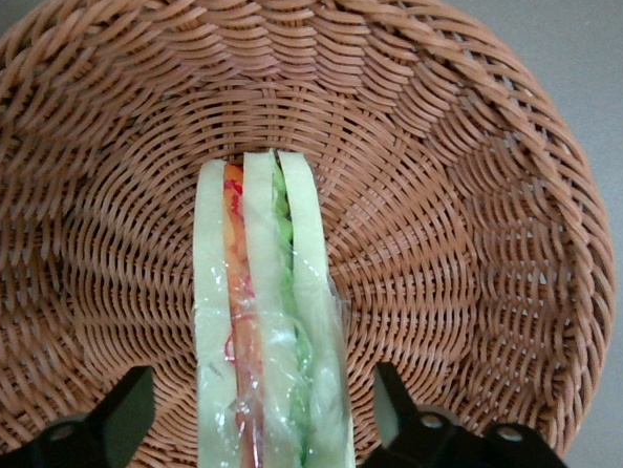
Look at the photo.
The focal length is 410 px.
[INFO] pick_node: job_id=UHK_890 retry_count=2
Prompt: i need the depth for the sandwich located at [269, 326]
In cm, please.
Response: 13.6 cm.

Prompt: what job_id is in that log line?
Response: UHK_890

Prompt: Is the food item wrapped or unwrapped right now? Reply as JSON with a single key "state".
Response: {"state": "wrapped"}

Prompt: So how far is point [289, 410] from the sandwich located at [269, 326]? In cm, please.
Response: 2.8 cm.

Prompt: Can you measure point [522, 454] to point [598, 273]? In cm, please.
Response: 9.8 cm.

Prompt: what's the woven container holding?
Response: The sandwich is in the woven basket.

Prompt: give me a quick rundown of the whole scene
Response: A round brown wicker basket fills most of the view, with a sandwich in clear plastic wrap lying inside it. Two black gripper fingers come in from the bottom edge, one on each side of the sandwich. A plain grey surface shows at the upper corners and along the right.

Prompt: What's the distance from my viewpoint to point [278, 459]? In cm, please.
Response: 13.0 cm.

